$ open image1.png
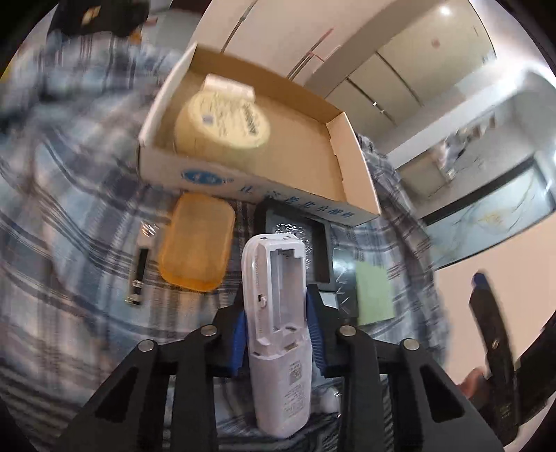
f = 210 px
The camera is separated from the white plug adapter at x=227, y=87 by 0.152m.
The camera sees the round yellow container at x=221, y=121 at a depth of 0.129m.
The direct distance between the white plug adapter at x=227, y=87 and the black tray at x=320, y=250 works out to 0.170m.
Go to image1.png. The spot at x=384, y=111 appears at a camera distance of 1.074m.
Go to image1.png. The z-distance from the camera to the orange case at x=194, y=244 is 0.121m.
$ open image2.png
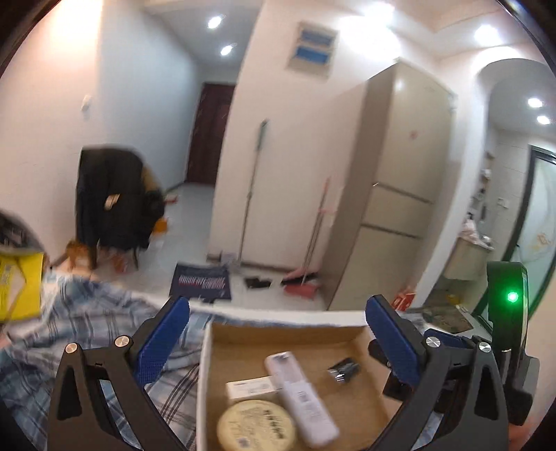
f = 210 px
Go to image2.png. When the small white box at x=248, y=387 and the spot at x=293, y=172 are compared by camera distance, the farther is the spot at x=293, y=172.
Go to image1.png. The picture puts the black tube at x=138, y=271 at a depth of 0.110m.
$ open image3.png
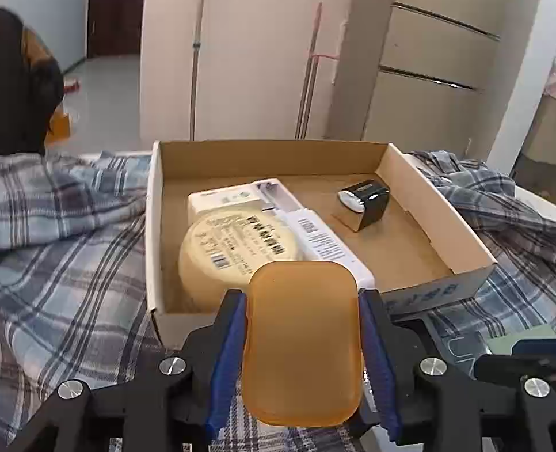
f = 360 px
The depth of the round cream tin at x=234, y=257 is 0.190m.
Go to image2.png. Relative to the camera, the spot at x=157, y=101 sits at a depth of 2.083m.
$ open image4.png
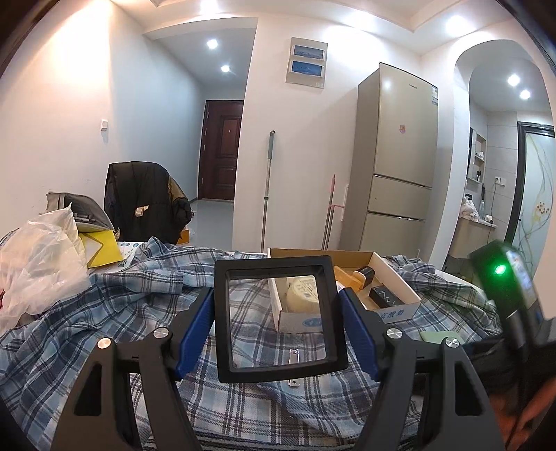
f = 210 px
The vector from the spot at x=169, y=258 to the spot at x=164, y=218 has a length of 1.102m.
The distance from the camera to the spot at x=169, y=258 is 0.353m.
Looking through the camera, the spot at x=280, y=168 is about 1.670m away.
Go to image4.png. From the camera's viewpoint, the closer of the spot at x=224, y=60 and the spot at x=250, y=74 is the spot at x=250, y=74.
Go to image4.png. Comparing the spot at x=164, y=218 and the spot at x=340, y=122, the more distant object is the spot at x=340, y=122.
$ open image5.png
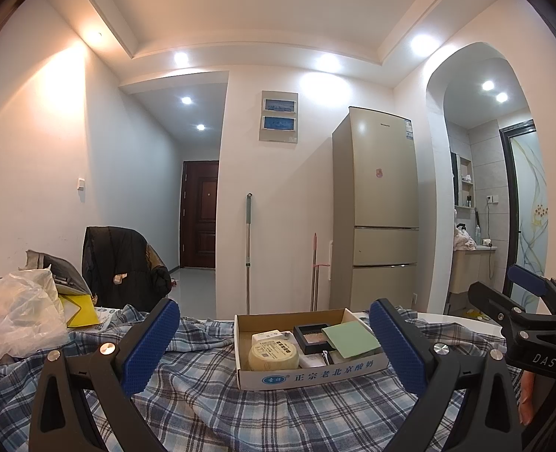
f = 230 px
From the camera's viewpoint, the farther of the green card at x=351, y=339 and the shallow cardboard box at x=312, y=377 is the green card.
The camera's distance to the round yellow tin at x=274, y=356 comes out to 0.273m.
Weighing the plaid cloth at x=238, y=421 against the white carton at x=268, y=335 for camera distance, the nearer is the plaid cloth.
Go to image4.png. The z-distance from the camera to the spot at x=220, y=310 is 0.103m.
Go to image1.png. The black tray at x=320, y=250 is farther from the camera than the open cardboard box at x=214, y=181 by 0.048m.
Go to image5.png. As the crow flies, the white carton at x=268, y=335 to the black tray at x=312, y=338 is 0.086m.
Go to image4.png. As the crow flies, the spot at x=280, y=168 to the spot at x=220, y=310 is 1.670m.
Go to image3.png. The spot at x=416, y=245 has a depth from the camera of 0.297m.
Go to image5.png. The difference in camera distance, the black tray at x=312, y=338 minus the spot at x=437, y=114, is -1.113m.
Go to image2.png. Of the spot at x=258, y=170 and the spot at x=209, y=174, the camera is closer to the spot at x=258, y=170.
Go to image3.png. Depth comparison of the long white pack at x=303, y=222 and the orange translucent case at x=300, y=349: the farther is the long white pack.
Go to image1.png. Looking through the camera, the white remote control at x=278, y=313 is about 0.102m away.
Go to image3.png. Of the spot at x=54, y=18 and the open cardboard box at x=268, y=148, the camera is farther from the spot at x=54, y=18.
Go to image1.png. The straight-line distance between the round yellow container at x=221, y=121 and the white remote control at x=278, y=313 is 0.125m.
